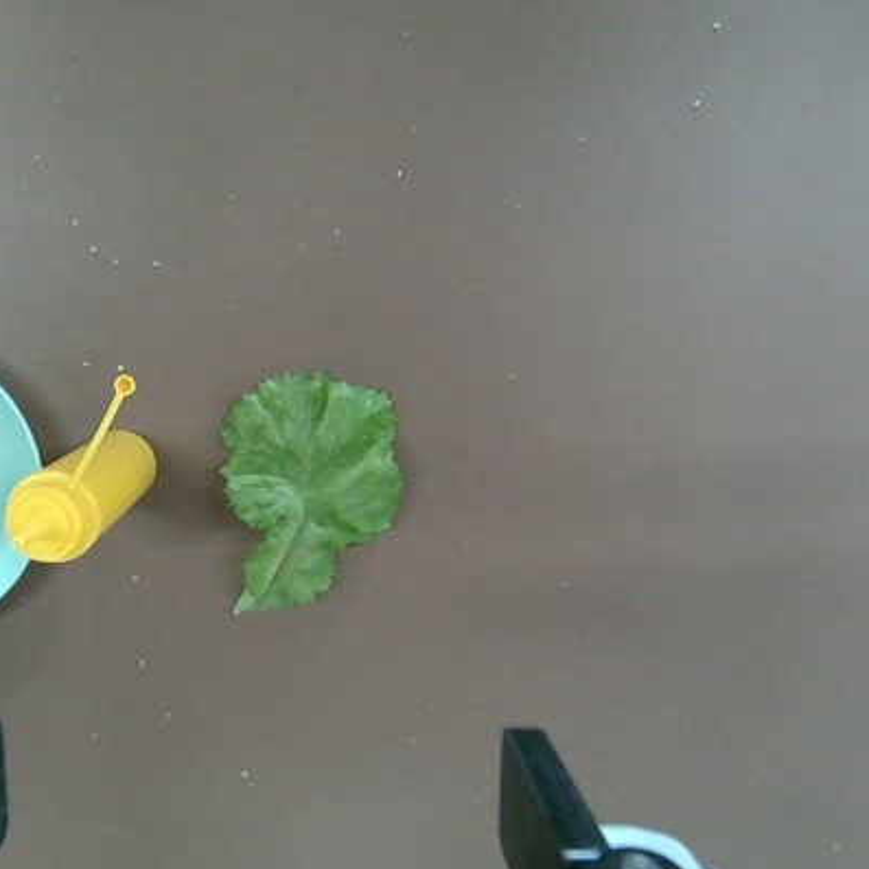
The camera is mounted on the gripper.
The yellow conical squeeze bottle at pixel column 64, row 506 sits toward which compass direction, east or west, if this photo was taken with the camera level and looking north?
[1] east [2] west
[2]
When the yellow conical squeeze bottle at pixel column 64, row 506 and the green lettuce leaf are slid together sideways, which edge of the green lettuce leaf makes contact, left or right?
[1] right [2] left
[2]
